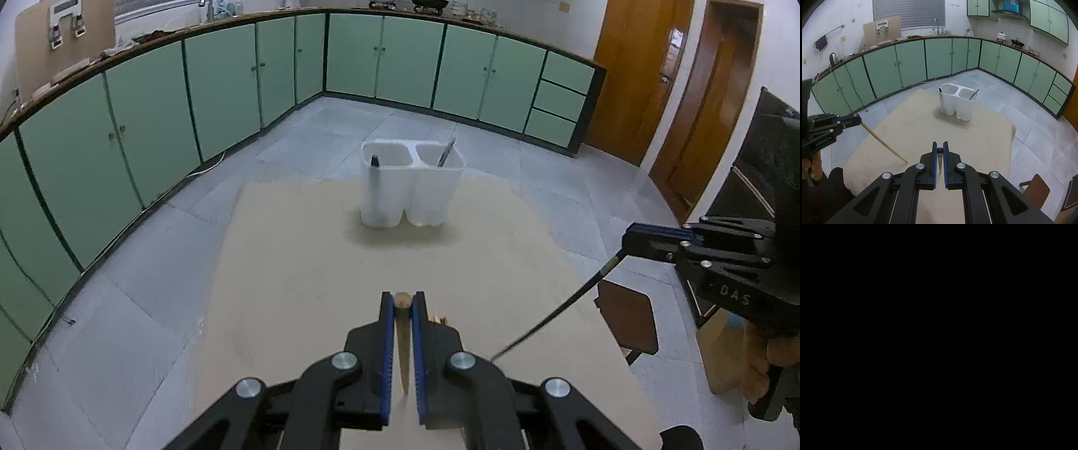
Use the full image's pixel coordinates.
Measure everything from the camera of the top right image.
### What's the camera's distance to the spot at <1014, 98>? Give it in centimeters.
151.2 cm

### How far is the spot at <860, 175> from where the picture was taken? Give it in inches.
10.7 in

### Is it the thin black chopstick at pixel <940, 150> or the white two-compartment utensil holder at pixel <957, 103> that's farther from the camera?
The white two-compartment utensil holder

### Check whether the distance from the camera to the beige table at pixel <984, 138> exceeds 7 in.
Yes

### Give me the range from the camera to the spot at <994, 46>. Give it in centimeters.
172.1 cm

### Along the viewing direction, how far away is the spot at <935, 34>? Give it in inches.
72.0 in

